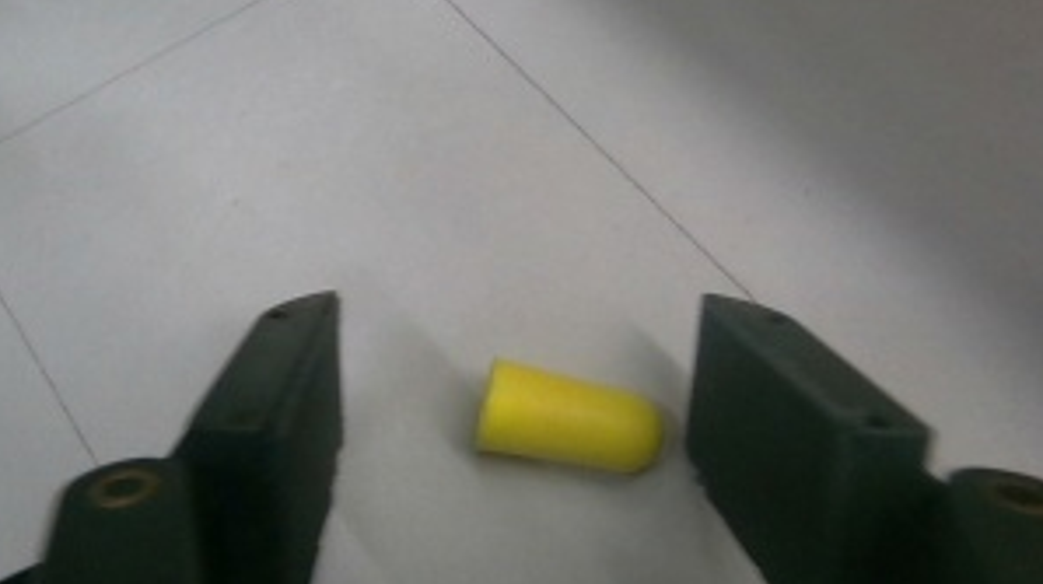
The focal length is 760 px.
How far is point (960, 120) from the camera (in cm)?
13.1
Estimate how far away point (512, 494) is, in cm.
10.7
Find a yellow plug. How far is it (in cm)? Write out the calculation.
Position in the image: (568, 417)
Edges: (484, 405), (664, 434)
Size in the image = sqrt((664 - 484)^2 + (434 - 405)^2) = 182 px
Actual size: about 2.4 cm
Depth = focal length * actual size / size in the image = 760 * 2.4 / 182 = 10.0 cm
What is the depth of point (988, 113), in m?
0.13
